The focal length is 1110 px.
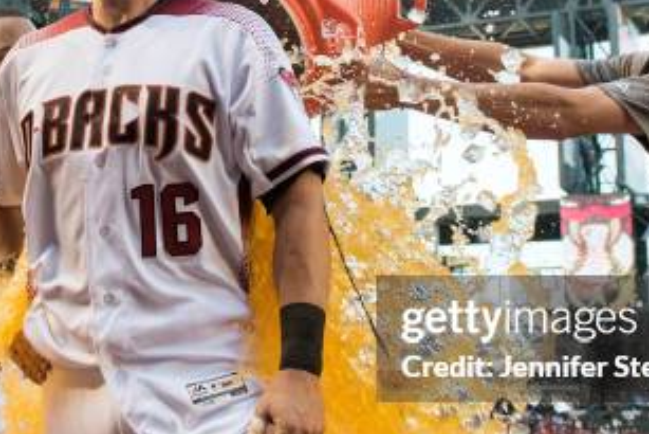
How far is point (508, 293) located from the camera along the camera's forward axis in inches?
153

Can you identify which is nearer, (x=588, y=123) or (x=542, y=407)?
(x=588, y=123)

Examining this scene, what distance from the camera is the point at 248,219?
2.17m

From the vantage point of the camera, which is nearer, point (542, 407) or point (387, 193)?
point (387, 193)

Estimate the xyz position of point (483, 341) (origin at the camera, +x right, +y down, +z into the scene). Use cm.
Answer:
(56, 44, 399)

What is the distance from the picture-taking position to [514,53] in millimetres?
3736

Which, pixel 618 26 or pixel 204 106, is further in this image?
pixel 618 26

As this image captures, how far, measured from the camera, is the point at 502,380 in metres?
3.95

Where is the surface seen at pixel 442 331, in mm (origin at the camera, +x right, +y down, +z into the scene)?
(386, 373, 3686)

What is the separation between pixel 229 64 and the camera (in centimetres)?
211

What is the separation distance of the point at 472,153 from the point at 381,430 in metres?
0.79

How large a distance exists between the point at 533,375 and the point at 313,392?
15.2ft

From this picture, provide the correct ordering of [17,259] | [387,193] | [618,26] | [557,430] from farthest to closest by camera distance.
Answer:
[618,26] > [557,430] > [387,193] > [17,259]

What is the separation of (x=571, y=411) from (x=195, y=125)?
98.7 feet

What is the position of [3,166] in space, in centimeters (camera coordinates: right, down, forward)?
(-71, -11, 243)

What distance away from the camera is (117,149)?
2078 mm

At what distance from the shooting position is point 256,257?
2.25 metres

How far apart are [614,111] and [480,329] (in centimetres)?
127

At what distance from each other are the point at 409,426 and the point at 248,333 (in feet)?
2.47

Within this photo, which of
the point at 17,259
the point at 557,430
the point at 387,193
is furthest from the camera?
the point at 557,430

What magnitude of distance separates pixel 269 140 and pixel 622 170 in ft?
106

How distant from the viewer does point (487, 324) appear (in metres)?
4.00

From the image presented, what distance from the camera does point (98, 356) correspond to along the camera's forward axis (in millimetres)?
1995
